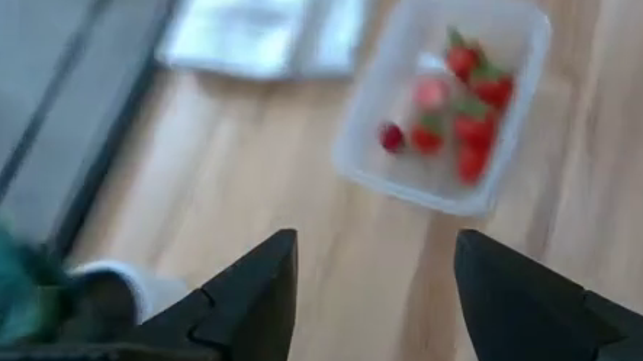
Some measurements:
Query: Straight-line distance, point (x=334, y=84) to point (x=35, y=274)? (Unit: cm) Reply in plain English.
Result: The vector from point (x=334, y=84) to point (x=35, y=274) has a length of 27.8 centimetres.
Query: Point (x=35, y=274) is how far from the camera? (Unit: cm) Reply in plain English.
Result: In camera coordinates, point (x=35, y=274) has a depth of 29.5 centimetres.
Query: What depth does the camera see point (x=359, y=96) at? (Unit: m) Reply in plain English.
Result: The camera is separated from point (x=359, y=96) by 0.423 metres.
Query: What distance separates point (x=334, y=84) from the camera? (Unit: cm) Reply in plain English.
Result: Point (x=334, y=84) is at a depth of 43.8 centimetres.
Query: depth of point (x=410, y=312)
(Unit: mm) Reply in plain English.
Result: The camera is separated from point (x=410, y=312) by 351 millimetres.
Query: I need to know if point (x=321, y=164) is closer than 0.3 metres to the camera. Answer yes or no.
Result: no
